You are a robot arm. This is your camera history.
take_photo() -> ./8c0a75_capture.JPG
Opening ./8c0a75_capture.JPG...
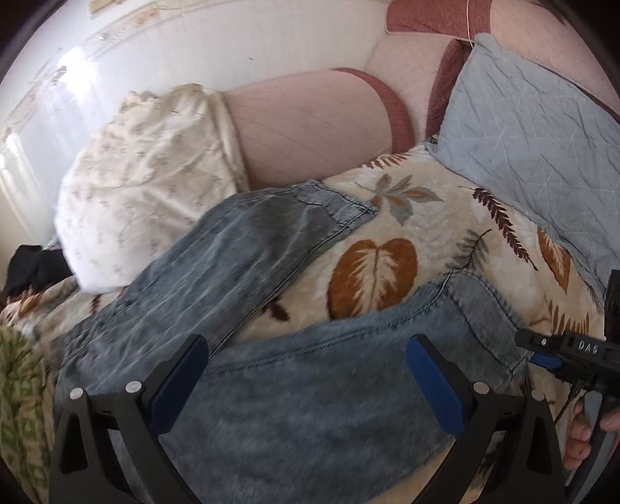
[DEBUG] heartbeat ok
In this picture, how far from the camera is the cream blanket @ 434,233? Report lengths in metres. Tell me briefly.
The scene depth at the cream blanket @ 434,233 is 0.309 m.
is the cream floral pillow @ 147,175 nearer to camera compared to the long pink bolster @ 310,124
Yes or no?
yes
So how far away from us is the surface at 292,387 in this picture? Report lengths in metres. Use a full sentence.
Measured from the camera, the surface at 292,387 is 0.202 m away.
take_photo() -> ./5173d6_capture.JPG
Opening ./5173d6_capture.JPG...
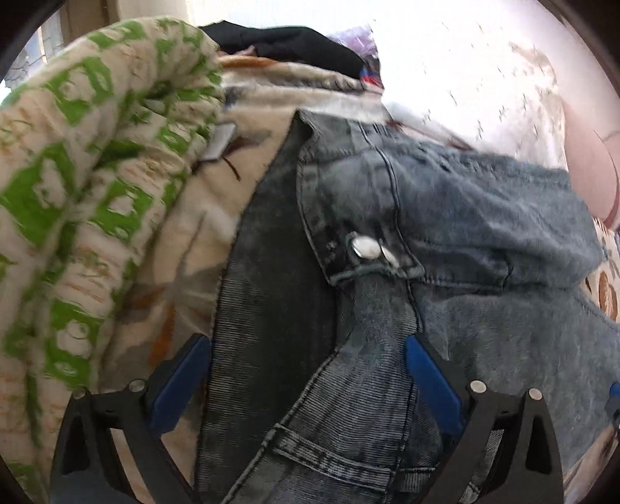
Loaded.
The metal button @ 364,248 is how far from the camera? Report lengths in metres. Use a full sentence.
Along the camera's viewing axis, the metal button @ 364,248 is 0.115 m out.
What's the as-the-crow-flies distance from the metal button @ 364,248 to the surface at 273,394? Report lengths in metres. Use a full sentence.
Measured point to point, the metal button @ 364,248 and the surface at 273,394 are 0.080 m apart.
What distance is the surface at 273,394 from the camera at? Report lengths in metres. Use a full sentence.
From the viewpoint of this photo, the surface at 273,394 is 0.094 m away.
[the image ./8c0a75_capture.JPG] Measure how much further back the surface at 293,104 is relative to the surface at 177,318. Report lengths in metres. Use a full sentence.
The distance from the camera to the surface at 293,104 exceeds that to the surface at 177,318 by 0.153 m.
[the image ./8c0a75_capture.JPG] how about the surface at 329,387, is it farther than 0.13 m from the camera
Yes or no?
yes
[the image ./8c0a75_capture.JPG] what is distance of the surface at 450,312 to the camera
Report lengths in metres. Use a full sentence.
The surface at 450,312 has a depth from the camera of 0.200 m.
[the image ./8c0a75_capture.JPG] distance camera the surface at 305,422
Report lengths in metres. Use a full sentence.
Seen from the camera, the surface at 305,422 lies at a depth of 0.178 m.
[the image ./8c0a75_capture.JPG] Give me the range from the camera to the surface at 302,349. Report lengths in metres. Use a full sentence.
Measured from the camera, the surface at 302,349 is 0.224 m away.
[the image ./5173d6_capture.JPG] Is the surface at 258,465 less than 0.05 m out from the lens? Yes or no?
no
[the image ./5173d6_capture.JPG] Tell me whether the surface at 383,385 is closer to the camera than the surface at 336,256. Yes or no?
yes
